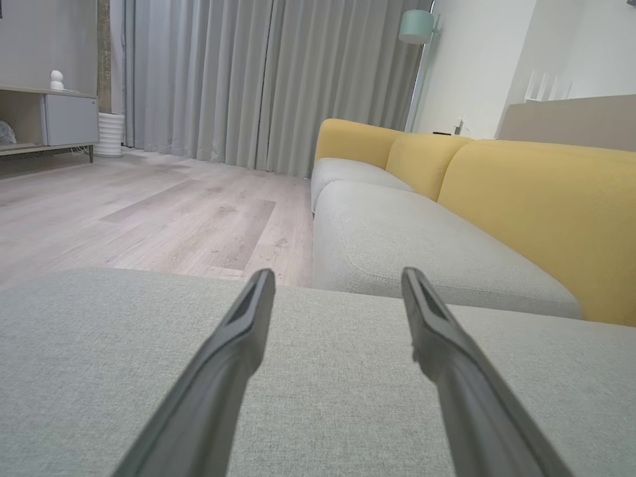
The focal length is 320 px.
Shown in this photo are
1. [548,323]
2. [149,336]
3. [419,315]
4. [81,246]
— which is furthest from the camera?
[81,246]

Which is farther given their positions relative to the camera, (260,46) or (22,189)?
(260,46)

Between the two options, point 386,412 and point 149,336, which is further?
point 149,336

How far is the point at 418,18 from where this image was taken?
2.726 m

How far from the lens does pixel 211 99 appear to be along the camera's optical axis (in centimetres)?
342.4

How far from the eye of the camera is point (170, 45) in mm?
3263

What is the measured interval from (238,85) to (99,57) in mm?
1187

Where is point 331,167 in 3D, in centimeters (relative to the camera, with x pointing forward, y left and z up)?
(210.4, -8.9, 45.3)

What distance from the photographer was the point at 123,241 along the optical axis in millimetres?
1345

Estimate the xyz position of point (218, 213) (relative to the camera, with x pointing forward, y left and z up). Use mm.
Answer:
(1901, 571, 142)

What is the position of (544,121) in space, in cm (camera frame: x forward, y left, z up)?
(139.5, -101.6, 52.7)

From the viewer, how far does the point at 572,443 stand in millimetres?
228

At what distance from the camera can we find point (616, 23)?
135.8cm

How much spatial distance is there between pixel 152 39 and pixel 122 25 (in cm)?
29.9

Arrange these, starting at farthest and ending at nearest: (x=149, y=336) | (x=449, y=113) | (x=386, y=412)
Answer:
(x=449, y=113) → (x=149, y=336) → (x=386, y=412)

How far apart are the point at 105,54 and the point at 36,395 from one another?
3.293m

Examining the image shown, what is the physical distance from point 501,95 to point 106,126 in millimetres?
2935

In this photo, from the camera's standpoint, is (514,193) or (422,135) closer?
(514,193)

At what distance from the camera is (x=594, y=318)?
0.672 metres

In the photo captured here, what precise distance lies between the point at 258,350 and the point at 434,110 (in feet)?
10.065

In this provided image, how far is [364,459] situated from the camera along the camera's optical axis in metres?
0.201

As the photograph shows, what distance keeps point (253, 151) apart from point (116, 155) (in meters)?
1.278

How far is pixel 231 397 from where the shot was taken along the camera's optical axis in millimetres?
70
